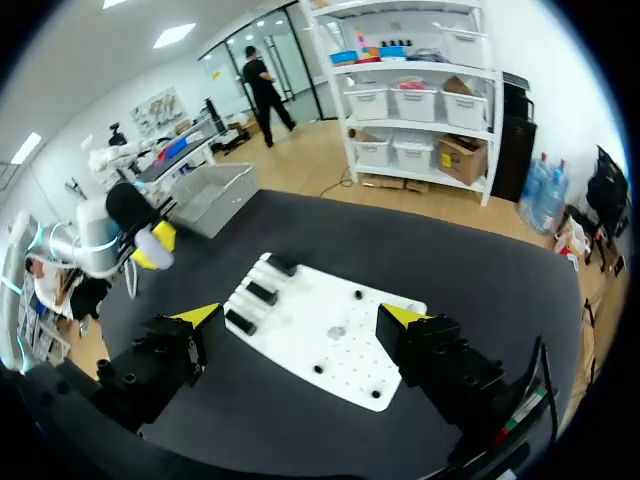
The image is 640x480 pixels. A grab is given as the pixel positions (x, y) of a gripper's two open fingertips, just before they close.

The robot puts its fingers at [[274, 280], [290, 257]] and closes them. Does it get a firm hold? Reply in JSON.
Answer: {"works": true}

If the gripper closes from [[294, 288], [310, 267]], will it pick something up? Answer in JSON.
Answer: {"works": false, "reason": "slips"}

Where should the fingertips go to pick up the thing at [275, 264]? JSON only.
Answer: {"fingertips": [[273, 284], [300, 256]]}

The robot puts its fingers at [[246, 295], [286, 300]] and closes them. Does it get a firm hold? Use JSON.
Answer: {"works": true}

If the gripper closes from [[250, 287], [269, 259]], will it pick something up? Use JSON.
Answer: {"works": false, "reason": "finger_hits_object"}

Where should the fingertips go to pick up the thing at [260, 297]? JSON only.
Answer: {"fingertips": [[258, 307], [271, 287]]}

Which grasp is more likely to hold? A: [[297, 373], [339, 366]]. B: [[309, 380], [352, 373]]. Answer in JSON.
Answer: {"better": "A", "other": "slips"}

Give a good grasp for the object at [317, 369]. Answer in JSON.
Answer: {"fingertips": [[308, 376], [329, 363]]}

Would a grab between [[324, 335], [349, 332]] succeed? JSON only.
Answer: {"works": true}

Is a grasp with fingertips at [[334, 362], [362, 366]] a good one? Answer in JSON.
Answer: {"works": false, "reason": "misses"}

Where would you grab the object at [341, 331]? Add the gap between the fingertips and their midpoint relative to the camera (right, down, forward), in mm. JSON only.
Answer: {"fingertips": [[324, 331], [350, 336]], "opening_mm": 36, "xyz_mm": [39, 132, 252]}

